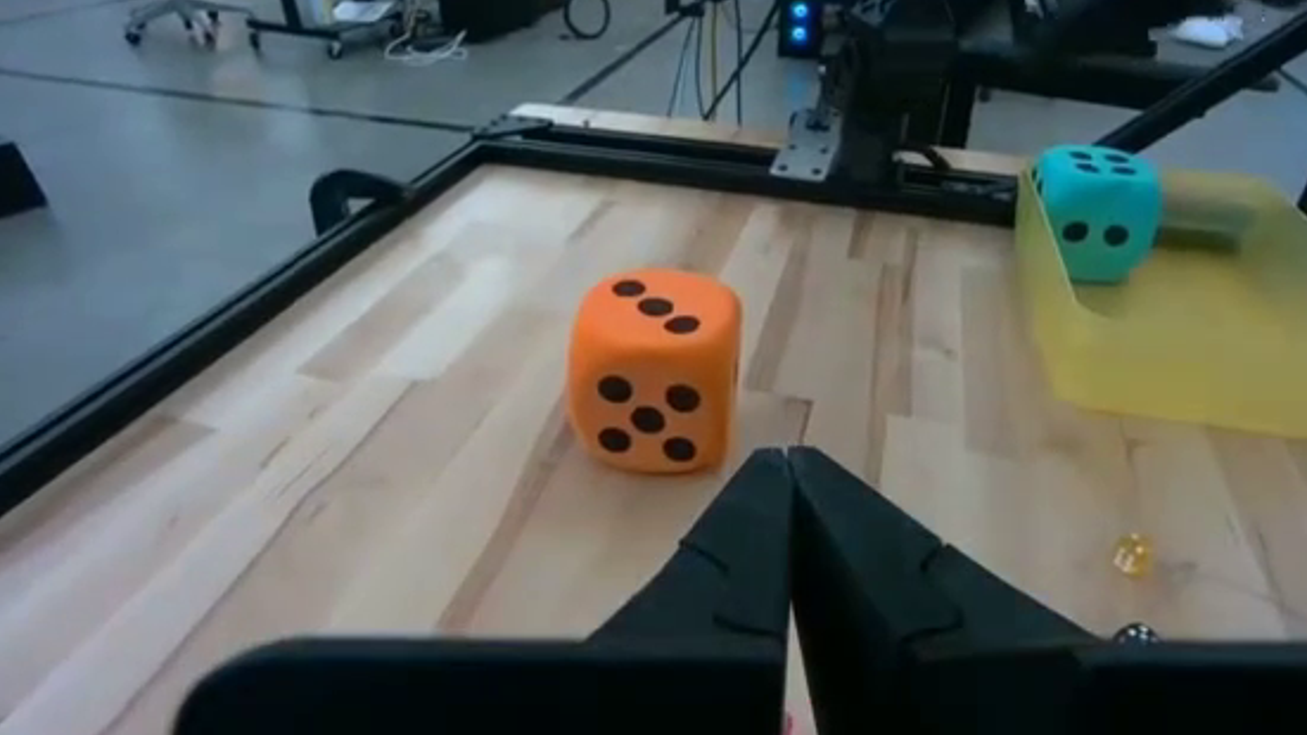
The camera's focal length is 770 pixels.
> How should the translucent yellow bin seen at (1272, 356) be displaced, using the camera's left/right, up/down and forward/back directions, so that it sits where the teal die seen at (1099, 181) is?
left: 0.031 m, up: 0.120 m and forward: 0.125 m
> Is the width of the orange-red die seen at (660, 314) too great for fingers that open to 0.1 m? Return a boolean.
false
> If the robot picked up the orange-red die seen at (660, 314), which horizontal direction would it need to carry it to reach the teal die seen at (1099, 181)?
right
> Is the teal die seen at (1099, 181) narrow enough to grasp if the fingers open to 0.032 m? Return a boolean.
false
> On screen, must the orange-red die seen at (660, 314) move down or up to reach the teal die seen at (1099, 181)?
up
